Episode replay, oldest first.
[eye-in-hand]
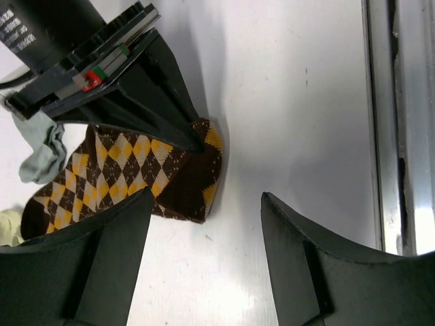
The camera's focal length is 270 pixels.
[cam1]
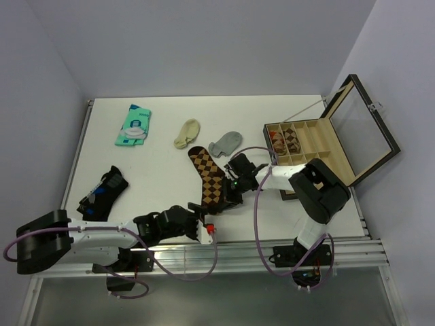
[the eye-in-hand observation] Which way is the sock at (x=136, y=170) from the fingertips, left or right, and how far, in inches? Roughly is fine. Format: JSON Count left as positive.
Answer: {"left_in": 3}
